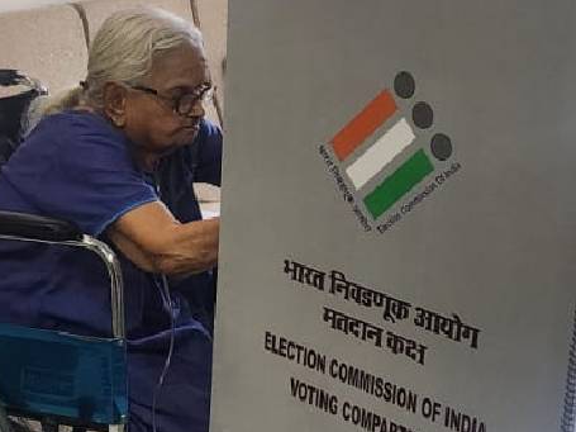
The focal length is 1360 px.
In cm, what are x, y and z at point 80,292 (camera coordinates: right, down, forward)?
(-30, 11, 197)

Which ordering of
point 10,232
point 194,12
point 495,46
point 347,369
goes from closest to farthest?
point 495,46 → point 347,369 → point 10,232 → point 194,12

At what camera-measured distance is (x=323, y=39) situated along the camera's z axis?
3.68ft

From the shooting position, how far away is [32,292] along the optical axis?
6.53 ft

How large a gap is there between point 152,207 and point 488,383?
0.87m

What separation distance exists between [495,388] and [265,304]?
9.9 inches

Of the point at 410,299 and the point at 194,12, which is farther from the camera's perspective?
the point at 194,12

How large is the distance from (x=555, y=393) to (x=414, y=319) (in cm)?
13

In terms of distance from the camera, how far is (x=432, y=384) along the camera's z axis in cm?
112

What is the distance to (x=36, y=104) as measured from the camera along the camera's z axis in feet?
7.53

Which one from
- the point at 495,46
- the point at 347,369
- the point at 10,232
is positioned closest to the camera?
the point at 495,46

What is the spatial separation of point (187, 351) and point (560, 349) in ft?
3.49

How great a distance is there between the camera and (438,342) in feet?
3.64

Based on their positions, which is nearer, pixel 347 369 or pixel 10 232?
pixel 347 369

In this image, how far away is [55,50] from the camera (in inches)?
129

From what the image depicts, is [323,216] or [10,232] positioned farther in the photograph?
[10,232]

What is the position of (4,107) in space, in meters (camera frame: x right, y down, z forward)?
(-0.47, -0.18, 2.24)

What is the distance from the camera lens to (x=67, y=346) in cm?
185

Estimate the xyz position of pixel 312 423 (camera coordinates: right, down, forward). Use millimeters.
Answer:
(22, 190, 1233)

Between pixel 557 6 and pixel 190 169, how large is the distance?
4.26 feet

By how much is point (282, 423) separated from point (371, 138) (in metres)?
0.31

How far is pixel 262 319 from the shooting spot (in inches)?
49.0

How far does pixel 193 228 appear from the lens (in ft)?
5.99
